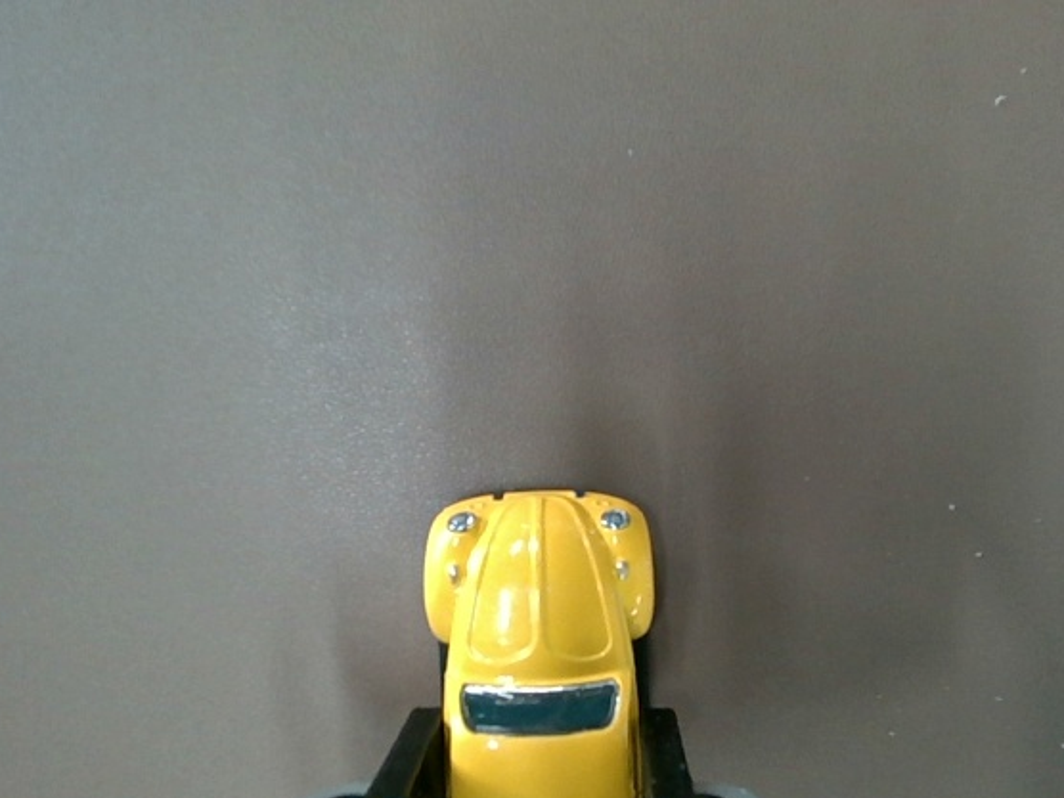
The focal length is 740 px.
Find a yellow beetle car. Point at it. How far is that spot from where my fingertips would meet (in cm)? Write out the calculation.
Where the fingertips would meet: at (541, 748), depth ≈ 16.4 cm
Yellow beetle car: at (536, 575), depth ≈ 14.4 cm
Ahead = object depth - fingertip depth = 14.4 - 16.4 = -2.0 cm
Right of the fingertips ≈ 0.0 cm
Down from the fingertips ≈ -4.1 cm
Distance = sqrt(ahead^2 + right^2 + down^2) = sqrt((-2.0)^2 + 0.0^2 + (-4.1)^2) = 4.6 cm
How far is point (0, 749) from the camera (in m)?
0.169
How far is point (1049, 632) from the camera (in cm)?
17.5
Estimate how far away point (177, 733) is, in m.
0.170
